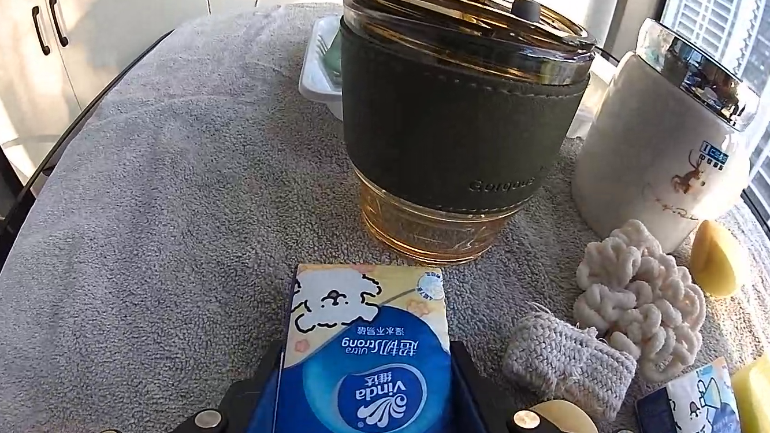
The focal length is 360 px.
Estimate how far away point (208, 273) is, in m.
0.149
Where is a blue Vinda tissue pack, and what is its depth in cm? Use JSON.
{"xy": [363, 415], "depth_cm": 9.2}
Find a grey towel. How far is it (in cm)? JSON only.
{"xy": [141, 293], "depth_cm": 14.0}
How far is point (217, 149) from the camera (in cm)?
20.4
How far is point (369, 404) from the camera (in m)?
0.093
